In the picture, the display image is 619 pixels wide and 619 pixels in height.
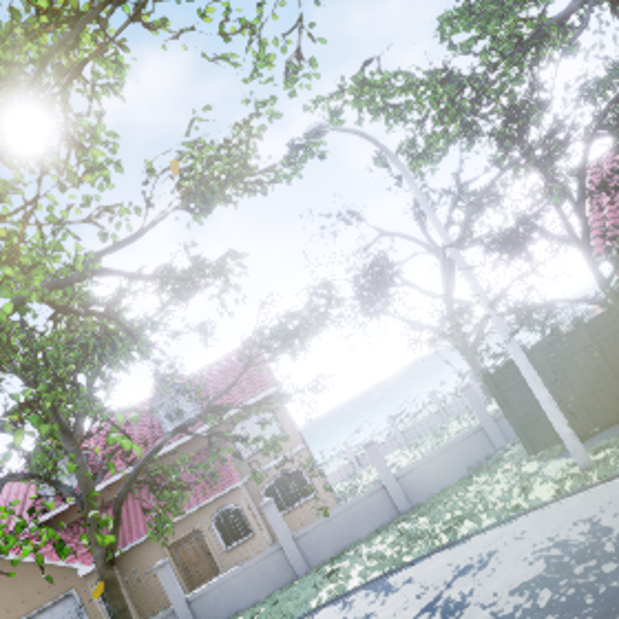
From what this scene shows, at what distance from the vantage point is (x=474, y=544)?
46.6 ft

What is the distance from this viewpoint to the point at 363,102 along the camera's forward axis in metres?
15.4

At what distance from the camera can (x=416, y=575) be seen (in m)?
14.4

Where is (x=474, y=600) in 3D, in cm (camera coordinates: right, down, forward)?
(258, 450, 1097)

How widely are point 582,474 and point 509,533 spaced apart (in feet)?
6.32

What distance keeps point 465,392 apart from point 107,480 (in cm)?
1743

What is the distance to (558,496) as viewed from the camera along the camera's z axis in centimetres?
1394

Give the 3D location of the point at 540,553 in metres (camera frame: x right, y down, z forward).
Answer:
(3.74, 3.91, 11.29)

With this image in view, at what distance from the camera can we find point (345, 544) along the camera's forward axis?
22.2 metres

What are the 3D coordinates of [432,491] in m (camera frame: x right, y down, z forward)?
(3.95, 5.77, 22.41)

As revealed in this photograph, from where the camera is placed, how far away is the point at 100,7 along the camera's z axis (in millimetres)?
7831

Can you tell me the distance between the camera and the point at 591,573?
9.32 m

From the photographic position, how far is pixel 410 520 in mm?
20532

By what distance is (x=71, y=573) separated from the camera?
1030 inches
